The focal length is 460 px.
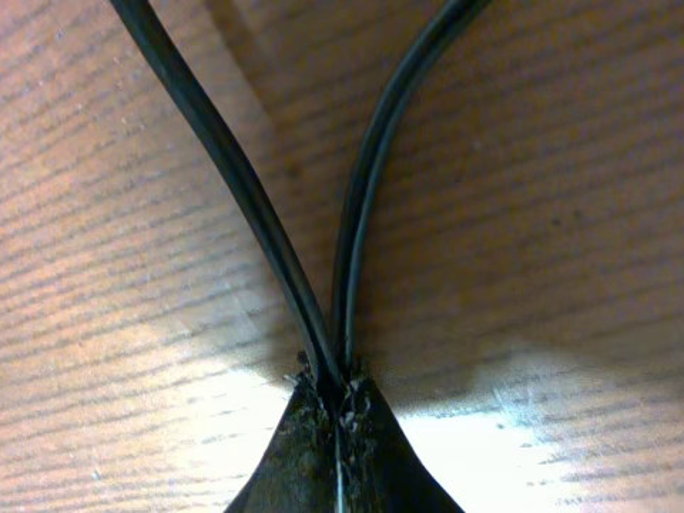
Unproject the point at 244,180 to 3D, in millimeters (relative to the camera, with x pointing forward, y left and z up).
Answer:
(81, 17, 14)

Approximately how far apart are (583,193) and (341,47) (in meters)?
0.05

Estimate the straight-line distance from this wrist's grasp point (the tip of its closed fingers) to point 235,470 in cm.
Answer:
3.0

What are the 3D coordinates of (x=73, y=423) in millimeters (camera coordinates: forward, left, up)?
(113, 67, -42)

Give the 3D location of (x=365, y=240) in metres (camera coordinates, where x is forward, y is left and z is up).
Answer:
(0.086, -0.004, 0.003)

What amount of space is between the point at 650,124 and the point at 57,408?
0.452ft

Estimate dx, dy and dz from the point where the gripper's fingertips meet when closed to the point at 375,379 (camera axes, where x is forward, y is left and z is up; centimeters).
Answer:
(0.0, -1.0, 0.9)

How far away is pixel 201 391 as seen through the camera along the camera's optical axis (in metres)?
0.10

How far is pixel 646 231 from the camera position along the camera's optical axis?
0.08 metres

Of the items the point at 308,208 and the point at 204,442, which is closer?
the point at 308,208

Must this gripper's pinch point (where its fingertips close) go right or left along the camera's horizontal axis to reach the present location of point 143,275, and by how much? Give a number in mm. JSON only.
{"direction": "left", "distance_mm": 38}

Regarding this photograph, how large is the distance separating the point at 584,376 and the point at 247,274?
0.07 metres

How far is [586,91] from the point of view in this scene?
2.87 inches

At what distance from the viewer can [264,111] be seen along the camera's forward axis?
3.22 inches

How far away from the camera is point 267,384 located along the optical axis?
0.325ft

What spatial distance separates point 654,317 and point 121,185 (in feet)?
0.33

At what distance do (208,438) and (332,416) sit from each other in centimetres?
4.0

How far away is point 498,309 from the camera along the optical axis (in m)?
0.09

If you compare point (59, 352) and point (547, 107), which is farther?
point (59, 352)

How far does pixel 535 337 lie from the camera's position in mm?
87

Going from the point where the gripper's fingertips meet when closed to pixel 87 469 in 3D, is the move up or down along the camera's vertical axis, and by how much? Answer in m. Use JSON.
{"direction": "down", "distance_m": 0.021}

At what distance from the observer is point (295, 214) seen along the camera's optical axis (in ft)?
0.28

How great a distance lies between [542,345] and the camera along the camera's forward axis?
0.285 feet

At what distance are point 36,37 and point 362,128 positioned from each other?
0.06 metres
